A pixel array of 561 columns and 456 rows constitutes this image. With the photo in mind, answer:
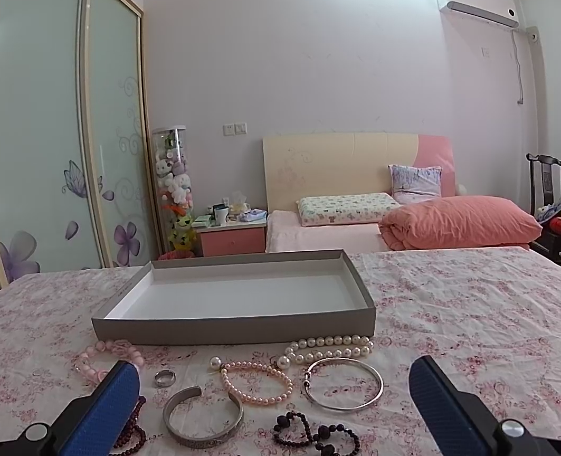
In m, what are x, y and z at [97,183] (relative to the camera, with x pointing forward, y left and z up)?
(1.608, 1.011, 0.272)

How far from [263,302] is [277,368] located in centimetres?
14.2

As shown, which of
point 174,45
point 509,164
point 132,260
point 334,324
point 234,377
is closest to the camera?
point 234,377

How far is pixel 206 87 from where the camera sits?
7.477 feet

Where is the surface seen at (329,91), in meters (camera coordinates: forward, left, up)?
(2.296, -0.368, 1.037)

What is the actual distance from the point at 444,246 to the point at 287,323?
3.614ft

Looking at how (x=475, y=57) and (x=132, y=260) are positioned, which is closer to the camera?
(x=132, y=260)

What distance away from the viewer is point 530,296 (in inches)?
14.37

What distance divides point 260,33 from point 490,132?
2.07 meters

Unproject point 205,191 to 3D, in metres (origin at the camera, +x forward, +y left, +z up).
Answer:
(2.454, 0.575, 0.289)

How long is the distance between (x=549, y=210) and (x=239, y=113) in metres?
2.43

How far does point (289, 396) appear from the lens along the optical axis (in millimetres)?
250

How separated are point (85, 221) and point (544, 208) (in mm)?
3031

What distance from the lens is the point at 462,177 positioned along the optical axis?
2443 mm

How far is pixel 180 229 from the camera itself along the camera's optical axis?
226.7 cm

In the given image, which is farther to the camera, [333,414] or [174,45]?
[174,45]

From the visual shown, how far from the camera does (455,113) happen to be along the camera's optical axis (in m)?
2.32

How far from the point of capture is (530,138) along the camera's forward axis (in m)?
2.35

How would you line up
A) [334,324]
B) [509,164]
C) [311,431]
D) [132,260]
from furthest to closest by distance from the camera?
1. [509,164]
2. [132,260]
3. [334,324]
4. [311,431]

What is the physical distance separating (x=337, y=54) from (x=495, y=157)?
63.71 inches

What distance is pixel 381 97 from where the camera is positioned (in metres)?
2.30

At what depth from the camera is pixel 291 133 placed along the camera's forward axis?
2.37 metres

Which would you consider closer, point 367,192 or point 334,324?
point 334,324
